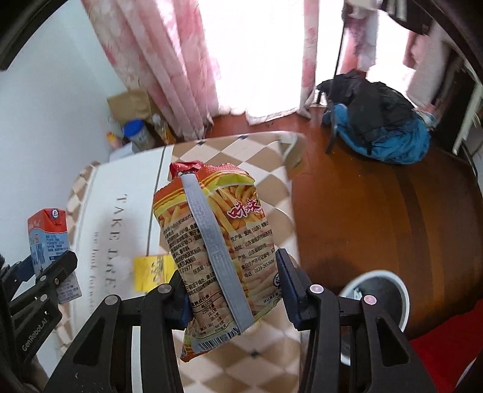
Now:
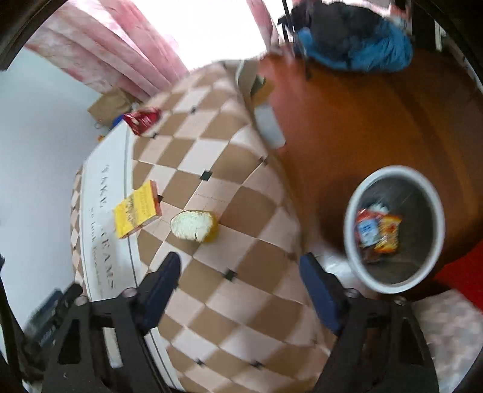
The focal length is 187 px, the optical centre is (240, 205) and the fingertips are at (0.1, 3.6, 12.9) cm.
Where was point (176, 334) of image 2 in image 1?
[185, 385]
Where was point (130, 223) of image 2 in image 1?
[155, 285]
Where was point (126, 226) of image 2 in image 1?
[147, 284]
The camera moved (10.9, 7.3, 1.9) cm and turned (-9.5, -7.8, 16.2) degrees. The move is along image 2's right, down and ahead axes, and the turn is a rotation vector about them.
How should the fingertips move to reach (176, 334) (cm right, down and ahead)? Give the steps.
Match in image 1: (185, 385)
Lens distortion: too large to triangulate
Depth by eye: about 20.3 cm
Right of the camera: about -8.9 cm
Down from the camera: about 18.0 cm
Offset = (right, down, depth) - fingertips = (-8.9, 18.0, 20.3) - (0.1, 3.6, 12.9) = (-9.0, 14.4, 7.4) cm
Between the fingers? no
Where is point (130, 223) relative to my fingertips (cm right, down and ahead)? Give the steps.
Match in image 1: (155, 285)
Lens distortion: too large to triangulate
Depth by eye: about 25.1 cm
Right of the camera: about -16.8 cm
Down from the camera: about 2.9 cm
Offset = (right, down, depth) - fingertips = (-16.8, 2.9, 25.1) - (0.1, 3.6, 12.9) = (-16.9, -0.7, 12.2) cm
Between the fingers? no
